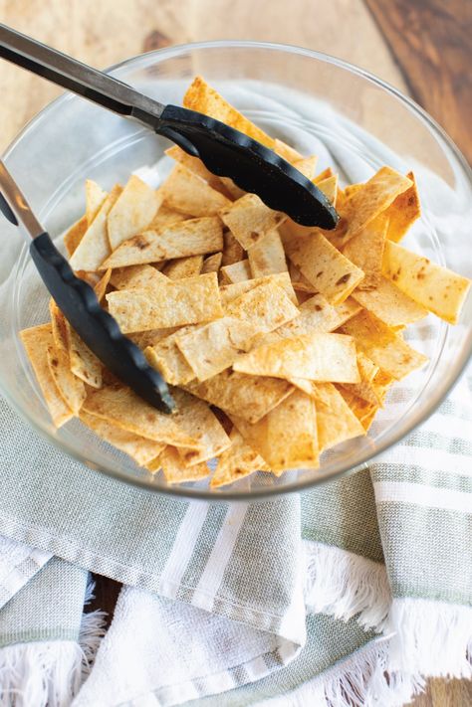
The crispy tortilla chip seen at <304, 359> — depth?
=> About 23.0 inches.
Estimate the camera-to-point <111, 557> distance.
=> The depth is 24.8 inches.
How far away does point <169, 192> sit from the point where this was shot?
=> Roughly 26.3 inches.
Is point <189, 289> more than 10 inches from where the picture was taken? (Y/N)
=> Y.
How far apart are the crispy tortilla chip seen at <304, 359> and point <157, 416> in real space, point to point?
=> Roughly 3.1 inches.
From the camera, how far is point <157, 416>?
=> It's roughly 22.9 inches from the lens.
